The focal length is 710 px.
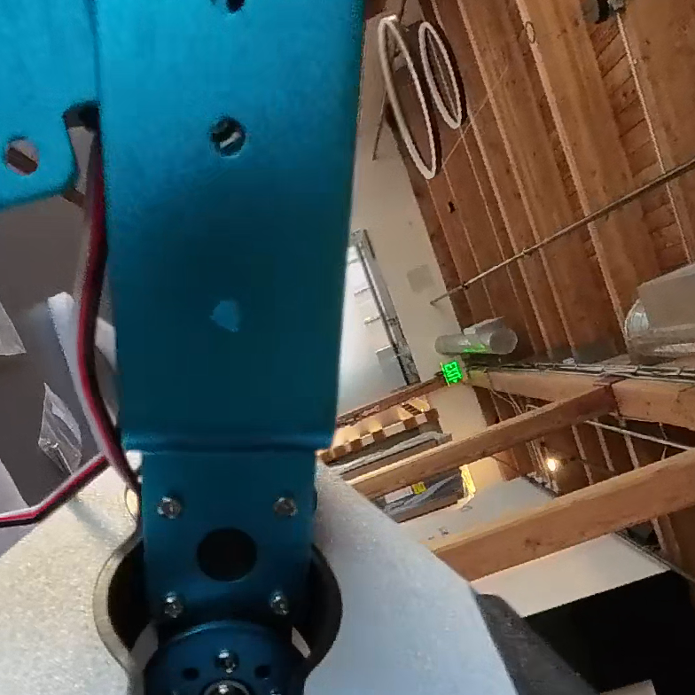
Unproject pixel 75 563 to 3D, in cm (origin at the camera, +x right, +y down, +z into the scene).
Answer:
(-3.8, 3.0, 9.1)

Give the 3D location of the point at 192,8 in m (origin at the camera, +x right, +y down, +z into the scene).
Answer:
(-0.016, -0.030, 0.074)

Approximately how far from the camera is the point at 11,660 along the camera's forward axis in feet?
0.24

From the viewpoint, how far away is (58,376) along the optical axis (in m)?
0.46

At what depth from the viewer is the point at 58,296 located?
0.50m

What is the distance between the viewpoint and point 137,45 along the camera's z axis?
74 mm

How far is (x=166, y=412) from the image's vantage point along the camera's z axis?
8.1 centimetres

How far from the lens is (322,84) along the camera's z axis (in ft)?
0.25

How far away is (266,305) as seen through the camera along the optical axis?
8.0 cm

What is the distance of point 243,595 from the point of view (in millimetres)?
89

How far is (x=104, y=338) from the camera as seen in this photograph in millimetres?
516
